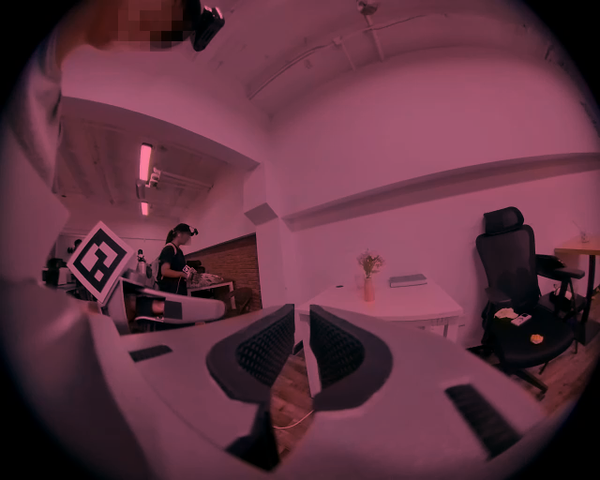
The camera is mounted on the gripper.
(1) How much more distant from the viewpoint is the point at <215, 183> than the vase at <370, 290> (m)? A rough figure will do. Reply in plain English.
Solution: About 2.2m further away.
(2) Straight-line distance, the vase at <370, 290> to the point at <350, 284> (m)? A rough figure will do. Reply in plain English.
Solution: Estimated: 0.5m.
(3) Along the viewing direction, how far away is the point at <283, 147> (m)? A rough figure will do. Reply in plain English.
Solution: Roughly 1.6m from the viewpoint.
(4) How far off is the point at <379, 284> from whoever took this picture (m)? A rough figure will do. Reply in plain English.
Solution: It's roughly 1.0m from the lens.
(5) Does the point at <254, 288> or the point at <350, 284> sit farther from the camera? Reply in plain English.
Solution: That's the point at <254, 288>.
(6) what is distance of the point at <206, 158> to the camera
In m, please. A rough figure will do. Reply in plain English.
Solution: 2.5m.
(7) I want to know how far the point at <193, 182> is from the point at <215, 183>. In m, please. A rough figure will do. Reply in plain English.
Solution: Close to 0.7m.
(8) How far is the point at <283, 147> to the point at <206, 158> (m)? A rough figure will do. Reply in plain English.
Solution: Close to 2.1m.
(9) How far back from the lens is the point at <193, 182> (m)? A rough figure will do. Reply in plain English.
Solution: The camera is 2.9m from the point at <193, 182>.
